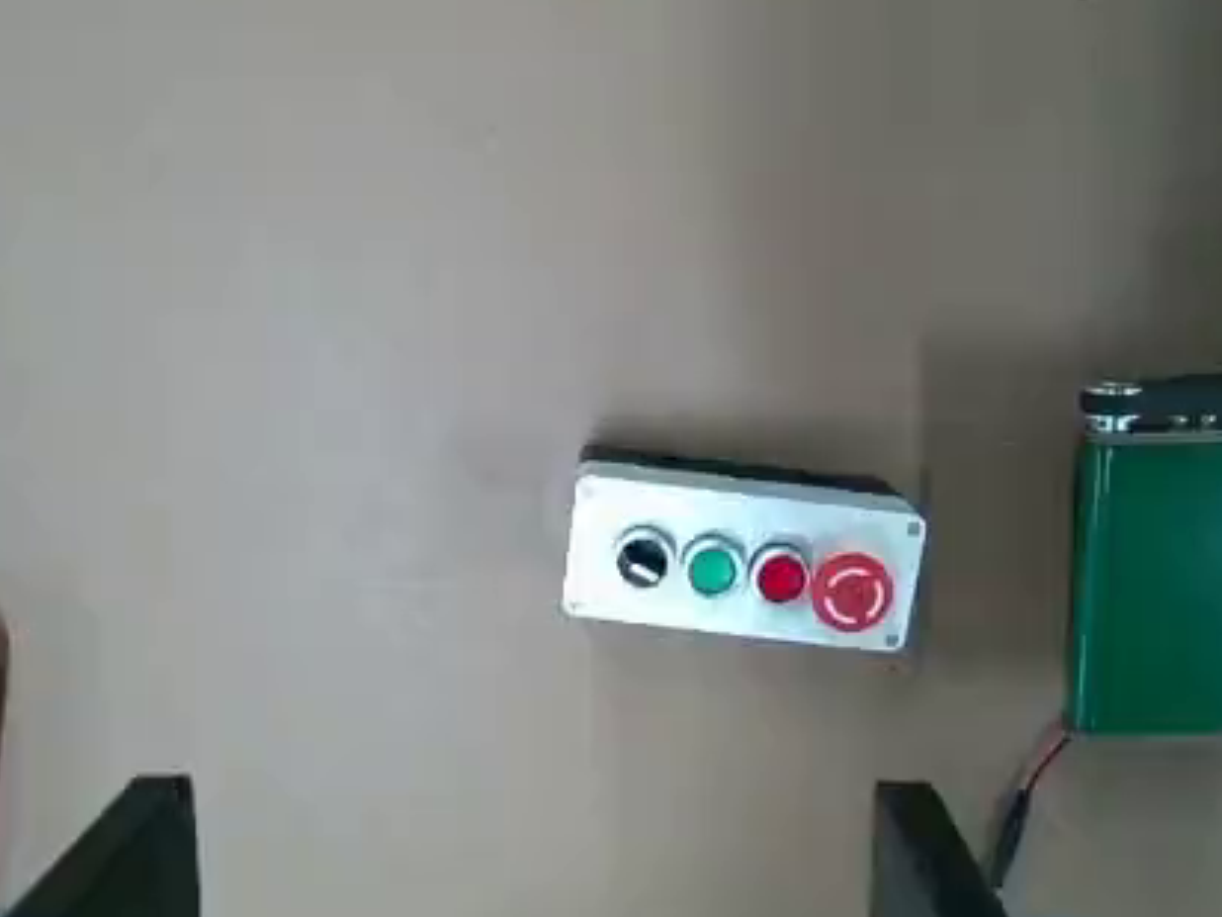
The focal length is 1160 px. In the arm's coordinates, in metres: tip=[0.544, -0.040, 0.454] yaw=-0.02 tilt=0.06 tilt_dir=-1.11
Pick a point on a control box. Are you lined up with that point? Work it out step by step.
Control box: at (748, 562)
Going straight down, the gripper lands at: (579, 366)
Error right in the image ≈ 0.082 m
Error up in the image ≈ -0.085 m
Image right, in the arm's axes = (cos(yaw), sin(yaw)) = (cos(-0.02), sin(-0.02)) = (1.000, -0.020)
Image up, in the arm's axes = (-sin(yaw), cos(yaw)) = (0.020, 1.000)
Move = error right × image right + error up × image up = 0.082 × (1.000, -0.020) + (-0.085) × (0.020, 1.000) = (0.080, -0.087) m
Goal = tip + move = (0.544, -0.040) + (0.080, -0.087) = (0.624, -0.127) m
Distance to move = √(0.080² + (-0.087)²) = 0.118 m
Lined up (within 0.02 m)? 0.118 ≥ 0.02, so no
